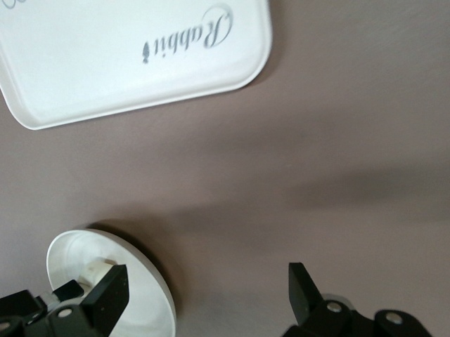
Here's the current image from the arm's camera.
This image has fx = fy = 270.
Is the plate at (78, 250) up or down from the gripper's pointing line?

down

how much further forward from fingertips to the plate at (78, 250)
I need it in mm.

159 millimeters

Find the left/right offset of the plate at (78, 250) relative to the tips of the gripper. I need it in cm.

left by 16.7 centimeters

